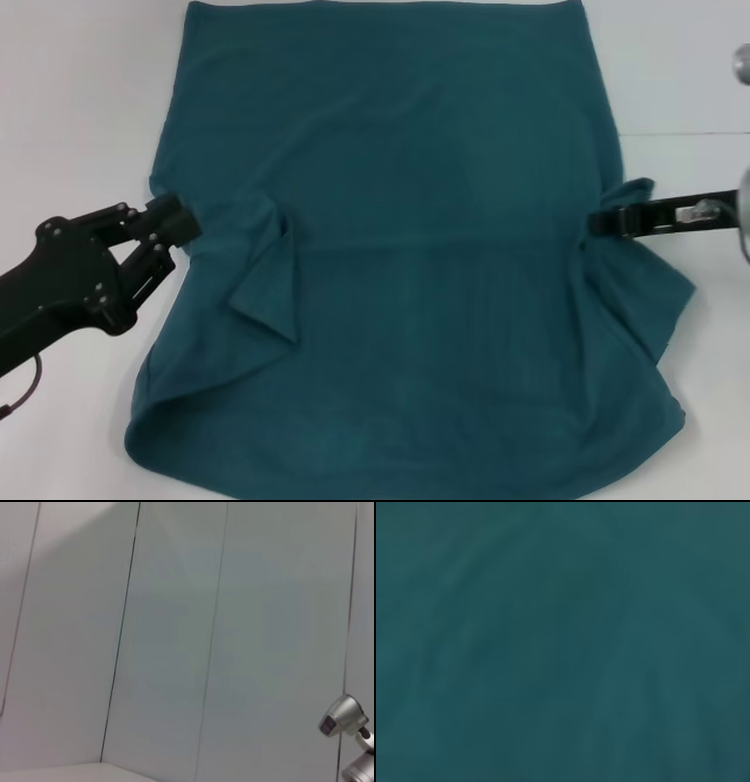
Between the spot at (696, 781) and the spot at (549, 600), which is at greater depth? the spot at (549, 600)
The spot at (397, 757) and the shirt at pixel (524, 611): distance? 9.2 centimetres
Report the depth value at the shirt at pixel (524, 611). 38.2 centimetres
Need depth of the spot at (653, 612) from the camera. 36.4 centimetres
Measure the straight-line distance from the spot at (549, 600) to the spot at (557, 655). 3.5 centimetres
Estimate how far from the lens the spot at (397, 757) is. 34.4 centimetres
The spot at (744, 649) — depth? 33.9 centimetres
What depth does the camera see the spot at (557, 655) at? 36.1 centimetres
